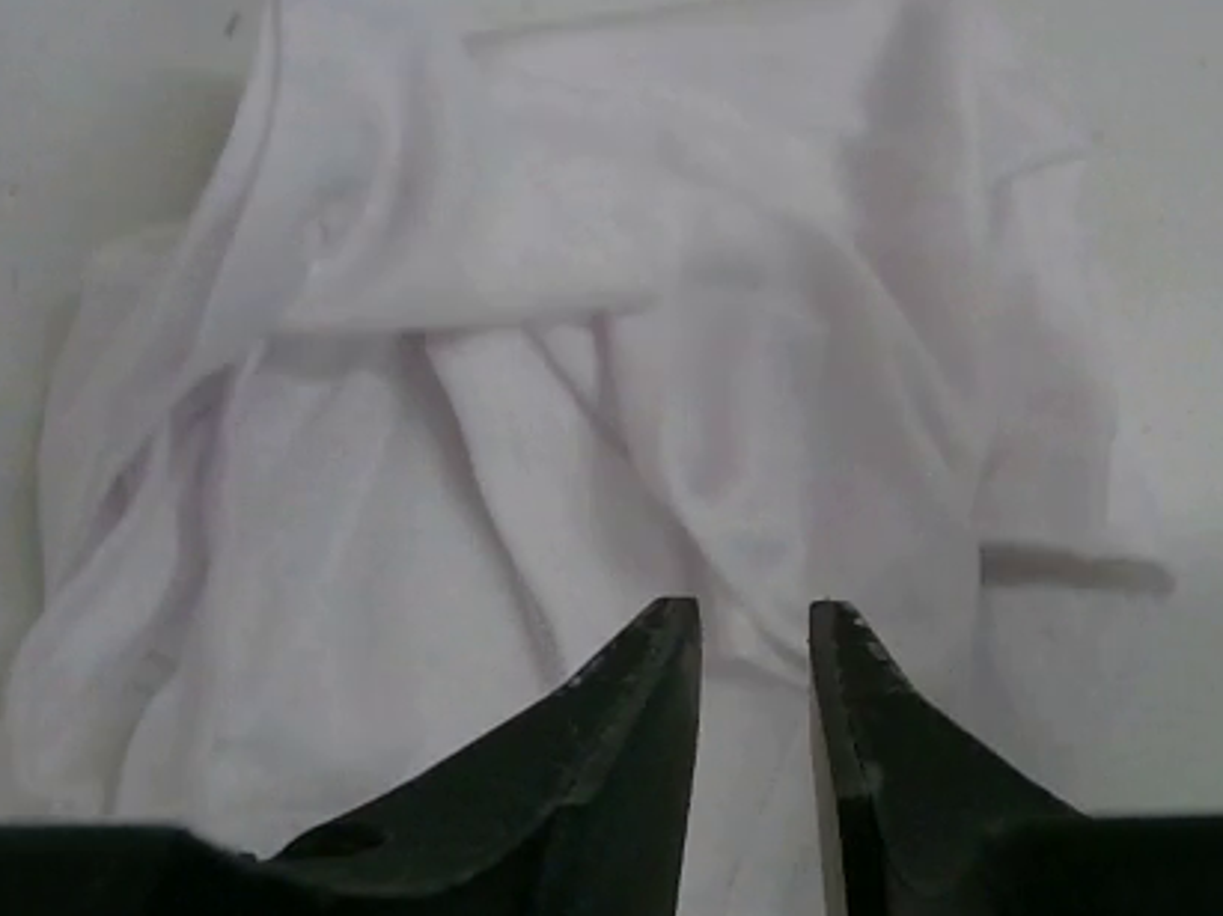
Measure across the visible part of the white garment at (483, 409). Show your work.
Physical size ≈ 20.4 cm
Endpoints: (140, 236), (971, 656)
Size in pixels = √((971 - 140)² + (656 - 236)²) = 931 px
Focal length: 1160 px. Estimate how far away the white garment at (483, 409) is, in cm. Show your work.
Distance from the camera = focal length · physical size / size in pixels = 1160 · 20.4 / 931 = 25.4 cm
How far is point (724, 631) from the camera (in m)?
0.26
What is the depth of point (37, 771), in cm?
19.9
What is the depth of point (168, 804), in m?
0.21
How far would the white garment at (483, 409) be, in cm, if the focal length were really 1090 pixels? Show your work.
Distance from the camera = focal length · physical size / size in pixels = 1090 · 20.4 / 931 = 23.9 cm
